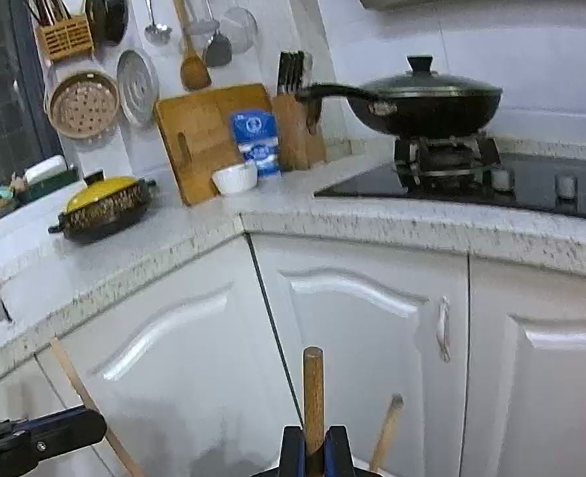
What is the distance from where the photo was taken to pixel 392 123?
2.326 ft

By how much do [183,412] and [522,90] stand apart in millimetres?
1053

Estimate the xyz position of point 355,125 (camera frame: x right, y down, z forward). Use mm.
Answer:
(185, -352, 1204)

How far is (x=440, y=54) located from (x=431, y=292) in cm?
70.8

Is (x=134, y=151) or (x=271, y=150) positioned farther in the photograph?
(x=134, y=151)

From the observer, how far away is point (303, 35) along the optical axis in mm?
1069

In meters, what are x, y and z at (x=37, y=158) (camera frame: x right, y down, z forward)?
(-0.803, -0.305, 1.094)

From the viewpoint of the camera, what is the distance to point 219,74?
1.08 meters

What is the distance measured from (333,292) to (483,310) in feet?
0.91

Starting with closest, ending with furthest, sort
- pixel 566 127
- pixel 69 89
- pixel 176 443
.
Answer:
pixel 176 443 → pixel 566 127 → pixel 69 89

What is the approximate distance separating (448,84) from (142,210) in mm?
744

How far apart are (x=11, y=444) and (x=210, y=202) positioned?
841 millimetres

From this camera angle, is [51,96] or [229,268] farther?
[51,96]

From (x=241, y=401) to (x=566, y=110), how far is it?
1.02 metres

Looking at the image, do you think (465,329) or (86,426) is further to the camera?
(465,329)

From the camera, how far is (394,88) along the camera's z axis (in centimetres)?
65.7

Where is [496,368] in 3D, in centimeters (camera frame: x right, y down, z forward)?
(30.3, 18.0, 52.1)

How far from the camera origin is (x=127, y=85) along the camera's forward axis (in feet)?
3.25

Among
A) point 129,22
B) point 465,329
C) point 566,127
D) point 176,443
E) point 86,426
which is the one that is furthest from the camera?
point 129,22

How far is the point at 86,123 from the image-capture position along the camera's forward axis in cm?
102.8

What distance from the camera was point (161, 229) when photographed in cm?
80.1

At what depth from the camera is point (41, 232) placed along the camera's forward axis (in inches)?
38.43

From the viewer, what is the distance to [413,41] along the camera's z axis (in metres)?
0.97
